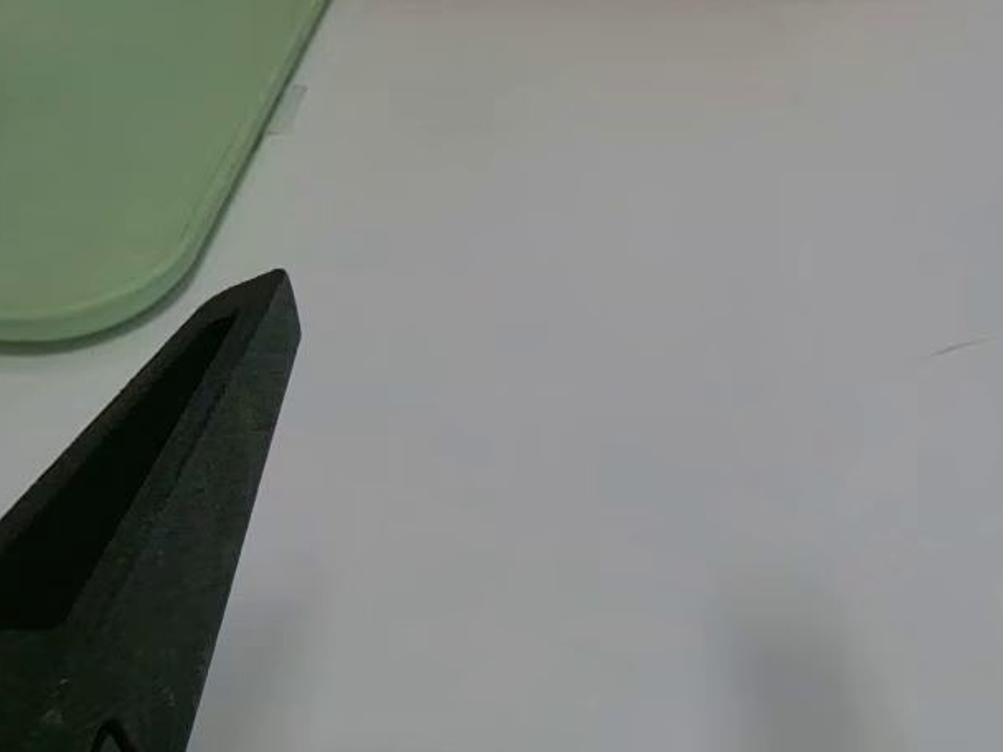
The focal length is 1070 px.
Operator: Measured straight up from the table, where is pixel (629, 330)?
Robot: 0.0 in.
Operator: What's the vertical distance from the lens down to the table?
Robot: 7.2 in.
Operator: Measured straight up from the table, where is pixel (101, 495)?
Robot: 4.5 in.
